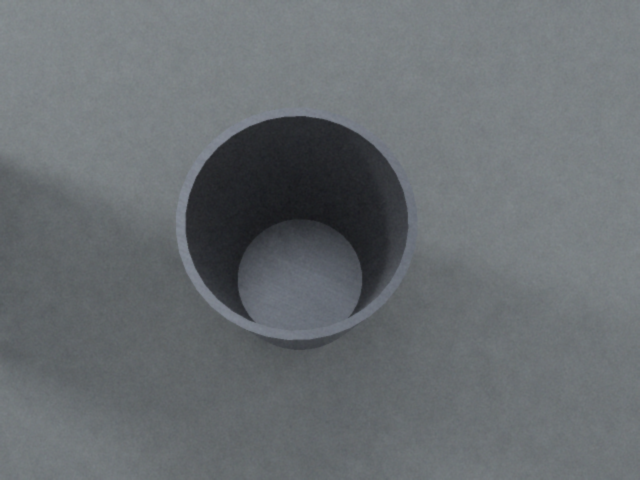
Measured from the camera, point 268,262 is 0.454 meters away.
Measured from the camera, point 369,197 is 0.411 meters away.
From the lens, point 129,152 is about 0.470 meters away.
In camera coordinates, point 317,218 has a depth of 0.456 meters.
